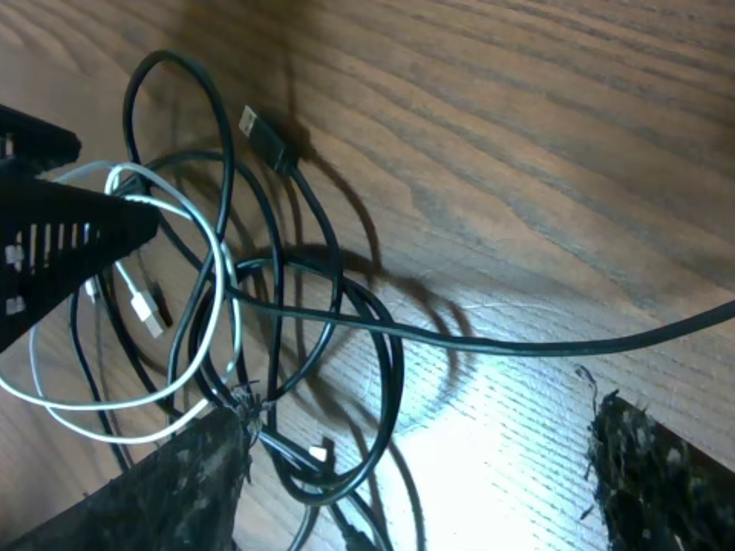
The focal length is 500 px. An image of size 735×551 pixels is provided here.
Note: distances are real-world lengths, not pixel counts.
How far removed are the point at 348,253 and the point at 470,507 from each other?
0.404ft

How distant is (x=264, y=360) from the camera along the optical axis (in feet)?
0.852

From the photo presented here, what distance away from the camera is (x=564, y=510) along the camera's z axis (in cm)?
19.0

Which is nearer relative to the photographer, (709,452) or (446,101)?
(709,452)

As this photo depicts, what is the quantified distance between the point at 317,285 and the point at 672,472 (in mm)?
187

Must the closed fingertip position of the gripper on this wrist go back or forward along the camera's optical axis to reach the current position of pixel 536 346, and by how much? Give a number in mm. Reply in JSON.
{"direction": "forward", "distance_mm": 92}

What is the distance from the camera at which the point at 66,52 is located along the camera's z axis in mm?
321

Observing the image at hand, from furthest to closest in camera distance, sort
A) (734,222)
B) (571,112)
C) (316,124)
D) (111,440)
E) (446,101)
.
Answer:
(111,440) > (316,124) > (446,101) > (571,112) > (734,222)

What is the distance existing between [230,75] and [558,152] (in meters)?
0.169

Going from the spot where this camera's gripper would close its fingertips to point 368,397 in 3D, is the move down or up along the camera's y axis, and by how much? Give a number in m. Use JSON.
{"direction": "down", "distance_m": 0.022}

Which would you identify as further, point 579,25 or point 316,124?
point 316,124

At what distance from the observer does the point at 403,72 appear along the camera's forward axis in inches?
8.26

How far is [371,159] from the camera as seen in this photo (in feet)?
0.724

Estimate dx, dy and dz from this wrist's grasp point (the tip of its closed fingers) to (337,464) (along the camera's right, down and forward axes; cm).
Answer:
(-2.1, 5.7, 14.7)

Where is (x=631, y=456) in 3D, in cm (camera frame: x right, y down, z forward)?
(4.4, 3.0, 7.9)

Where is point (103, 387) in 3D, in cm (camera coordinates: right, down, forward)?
(-16.7, 7.2, 32.8)

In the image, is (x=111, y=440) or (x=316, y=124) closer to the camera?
(x=316, y=124)

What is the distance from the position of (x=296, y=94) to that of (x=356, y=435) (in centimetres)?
16.4

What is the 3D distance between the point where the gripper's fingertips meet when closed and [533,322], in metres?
0.113

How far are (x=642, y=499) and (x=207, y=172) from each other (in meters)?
0.248

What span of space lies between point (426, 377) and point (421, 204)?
75mm

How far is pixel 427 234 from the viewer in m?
0.210

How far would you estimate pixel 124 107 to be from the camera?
0.917 feet

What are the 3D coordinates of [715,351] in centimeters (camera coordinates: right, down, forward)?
(11.9, 2.6, 16.0)

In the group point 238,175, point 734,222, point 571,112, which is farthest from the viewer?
point 238,175

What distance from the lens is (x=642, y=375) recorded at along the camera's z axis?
0.172 m

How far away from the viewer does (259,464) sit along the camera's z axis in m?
0.267
